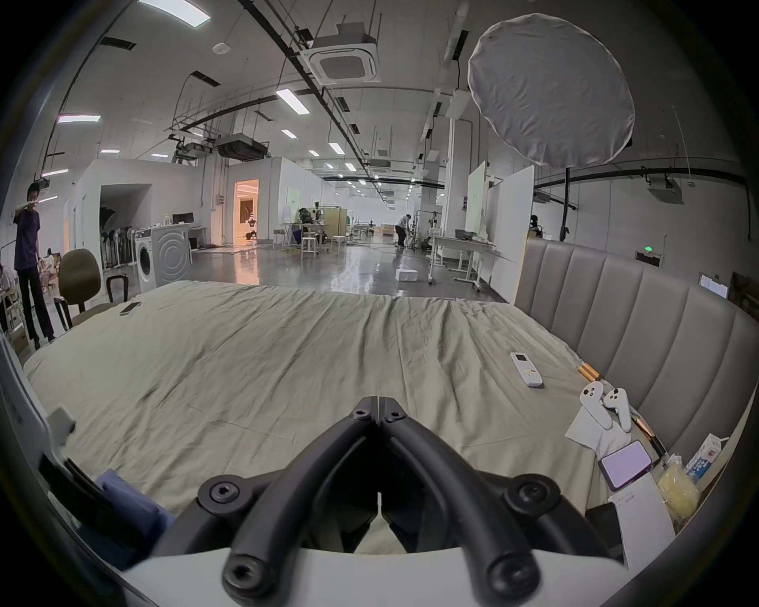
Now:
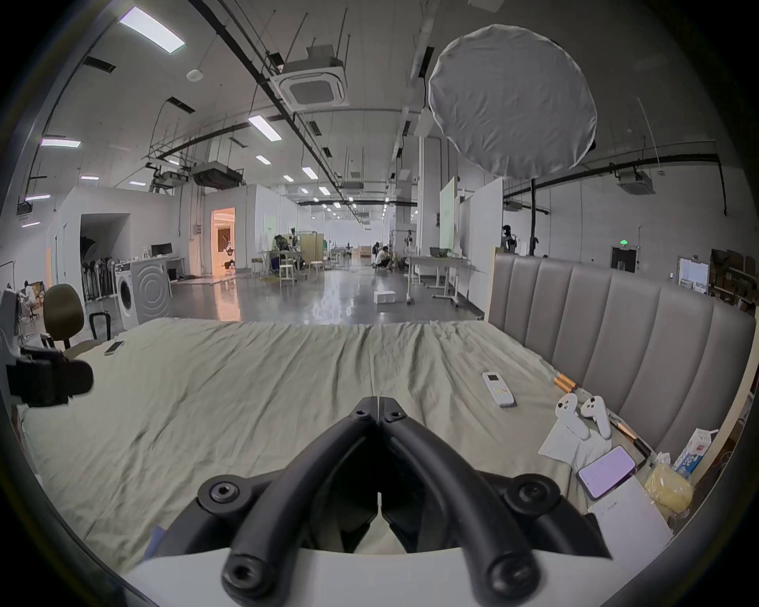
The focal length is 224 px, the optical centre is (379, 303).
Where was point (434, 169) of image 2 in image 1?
[464, 152]
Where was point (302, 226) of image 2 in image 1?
[326, 200]
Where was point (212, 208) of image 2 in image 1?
[236, 179]
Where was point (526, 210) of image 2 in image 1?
[554, 203]
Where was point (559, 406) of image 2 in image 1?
[584, 392]
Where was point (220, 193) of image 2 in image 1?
[244, 165]
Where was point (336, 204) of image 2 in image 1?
[361, 181]
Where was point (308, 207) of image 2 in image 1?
[333, 183]
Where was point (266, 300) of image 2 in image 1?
[286, 271]
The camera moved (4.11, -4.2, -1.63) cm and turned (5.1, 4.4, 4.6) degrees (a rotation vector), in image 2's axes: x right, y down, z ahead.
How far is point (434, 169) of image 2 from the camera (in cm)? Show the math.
In image 1: (464, 152)
Lens distortion: too large to triangulate
Estimated depth ≈ 529.5 cm
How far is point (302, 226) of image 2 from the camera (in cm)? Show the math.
In image 1: (326, 200)
Lens distortion: too large to triangulate
Estimated depth ≈ 694.6 cm
